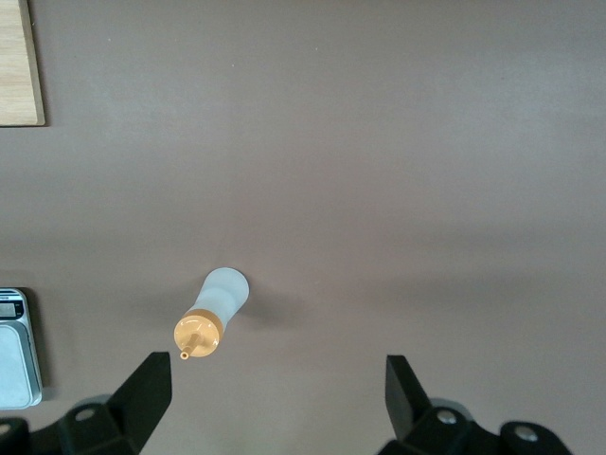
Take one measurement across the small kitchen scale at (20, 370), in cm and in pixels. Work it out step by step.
Physical size ≈ 19.0 cm
Edge pixels: (20, 292), (20, 408)
Size in pixels = 408 - 292 = 116 px
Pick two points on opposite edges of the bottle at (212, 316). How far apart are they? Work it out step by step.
Physical size ≈ 4.5 cm
Edge pixels: (194, 305), (225, 324)
Size in pixels = √((225 - 194)² + (324 - 305)²) = 36 px
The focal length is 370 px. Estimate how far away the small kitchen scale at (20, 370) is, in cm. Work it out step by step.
Distance = focal length · physical size / size in pixels = 370 · 19.0 / 116 = 60.6 cm
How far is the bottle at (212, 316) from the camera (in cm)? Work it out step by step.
Distance = focal length · physical size / size in pixels = 370 · 4.5 / 36 = 46.2 cm
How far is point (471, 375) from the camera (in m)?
0.601
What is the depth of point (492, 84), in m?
0.510
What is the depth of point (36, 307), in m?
0.590
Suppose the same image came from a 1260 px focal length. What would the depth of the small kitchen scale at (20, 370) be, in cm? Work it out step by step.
Distance = focal length · physical size / size in pixels = 1260 · 19.0 / 116 = 206.4 cm
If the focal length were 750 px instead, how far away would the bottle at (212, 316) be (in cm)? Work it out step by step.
Distance = focal length · physical size / size in pixels = 750 · 4.5 / 36 = 93.8 cm
